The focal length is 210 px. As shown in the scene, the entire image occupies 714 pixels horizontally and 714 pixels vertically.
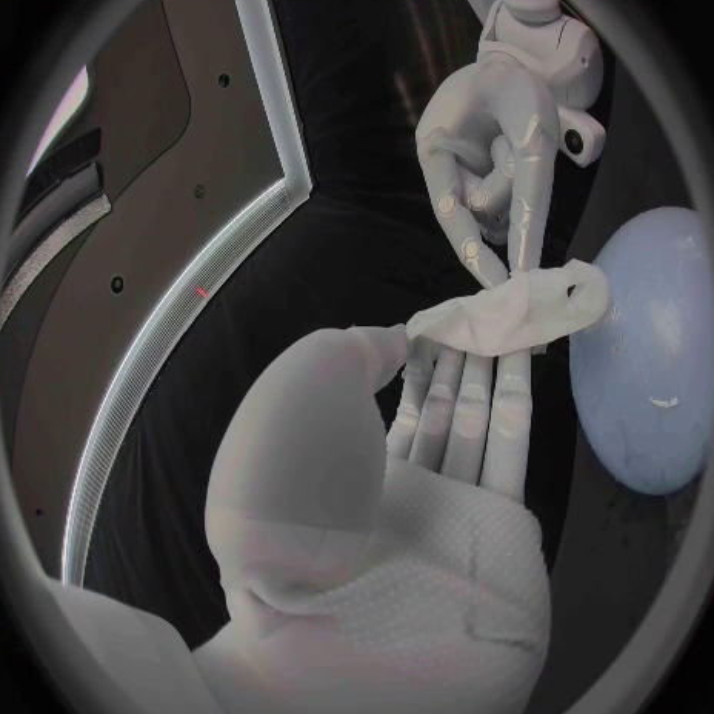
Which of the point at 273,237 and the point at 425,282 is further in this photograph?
the point at 273,237

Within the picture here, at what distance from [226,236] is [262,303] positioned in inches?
20.72

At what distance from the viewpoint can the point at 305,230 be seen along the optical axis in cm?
126.2

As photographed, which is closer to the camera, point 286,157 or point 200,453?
point 200,453

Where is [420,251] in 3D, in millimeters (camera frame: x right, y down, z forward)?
(316, -421, 963)

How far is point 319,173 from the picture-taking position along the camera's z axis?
137.9 cm

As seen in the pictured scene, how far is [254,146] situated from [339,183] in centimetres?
64.3

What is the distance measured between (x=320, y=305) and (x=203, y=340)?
73.9 centimetres

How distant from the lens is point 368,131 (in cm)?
102.5

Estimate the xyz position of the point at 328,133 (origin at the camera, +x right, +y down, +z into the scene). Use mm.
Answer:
(-201, -1252, 1136)

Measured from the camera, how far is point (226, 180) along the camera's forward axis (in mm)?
990

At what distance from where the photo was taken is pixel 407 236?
1.034m

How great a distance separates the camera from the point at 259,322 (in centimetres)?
99.6

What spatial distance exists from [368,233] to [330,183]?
2.077 feet

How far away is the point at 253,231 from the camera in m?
1.247

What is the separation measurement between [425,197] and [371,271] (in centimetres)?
55.7

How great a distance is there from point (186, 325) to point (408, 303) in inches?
52.83

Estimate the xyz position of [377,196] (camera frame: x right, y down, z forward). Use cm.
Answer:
(13.7, -86.0, 123.8)

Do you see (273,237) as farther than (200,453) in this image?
Yes

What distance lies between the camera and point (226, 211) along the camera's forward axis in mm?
1075

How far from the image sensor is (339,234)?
3.807ft
